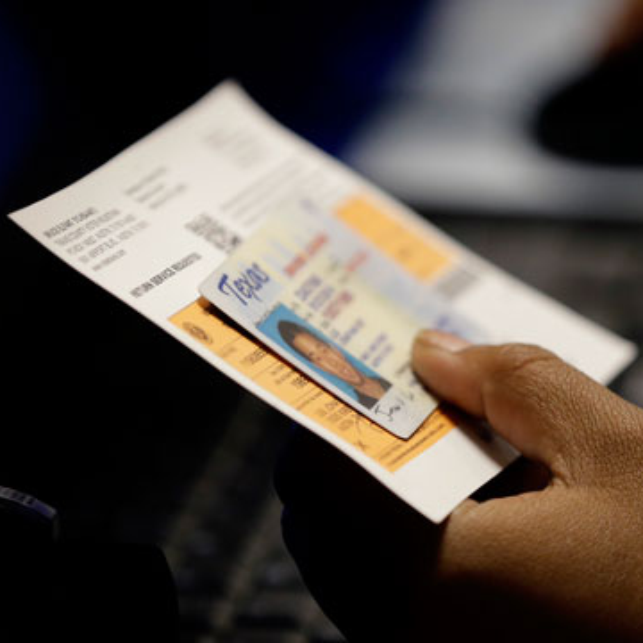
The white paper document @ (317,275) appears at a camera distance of 34.1 cm.
